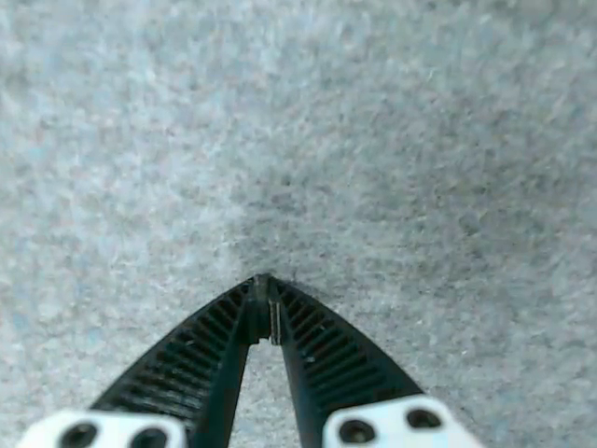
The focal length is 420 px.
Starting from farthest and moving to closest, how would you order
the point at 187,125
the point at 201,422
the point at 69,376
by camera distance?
the point at 69,376 → the point at 187,125 → the point at 201,422

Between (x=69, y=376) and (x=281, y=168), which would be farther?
(x=69, y=376)

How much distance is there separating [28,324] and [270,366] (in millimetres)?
72

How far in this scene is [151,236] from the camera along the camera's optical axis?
0.111 metres

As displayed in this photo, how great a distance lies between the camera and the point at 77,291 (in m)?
0.119

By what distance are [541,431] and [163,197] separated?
0.477 ft

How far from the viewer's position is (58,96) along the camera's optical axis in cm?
9.6

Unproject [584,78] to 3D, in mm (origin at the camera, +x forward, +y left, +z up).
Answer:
(94, -66, 31)

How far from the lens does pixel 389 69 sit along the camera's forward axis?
93mm

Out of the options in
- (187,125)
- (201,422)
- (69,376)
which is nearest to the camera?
(201,422)

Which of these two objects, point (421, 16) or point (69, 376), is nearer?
point (421, 16)

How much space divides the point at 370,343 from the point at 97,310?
78 mm

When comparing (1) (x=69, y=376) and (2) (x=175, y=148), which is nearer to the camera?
(2) (x=175, y=148)

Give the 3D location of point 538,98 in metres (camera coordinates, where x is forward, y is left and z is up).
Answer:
(0.096, -0.056, 0.027)

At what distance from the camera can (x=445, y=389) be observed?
13.5 cm

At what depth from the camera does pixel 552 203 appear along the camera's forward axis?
0.351 ft

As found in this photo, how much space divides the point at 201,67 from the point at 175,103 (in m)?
0.010

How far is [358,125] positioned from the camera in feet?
0.324

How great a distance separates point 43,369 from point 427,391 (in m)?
0.121

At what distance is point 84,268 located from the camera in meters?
0.115

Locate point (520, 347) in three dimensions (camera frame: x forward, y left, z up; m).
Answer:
(0.127, -0.069, -0.038)

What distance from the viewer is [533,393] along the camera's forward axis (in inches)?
5.34
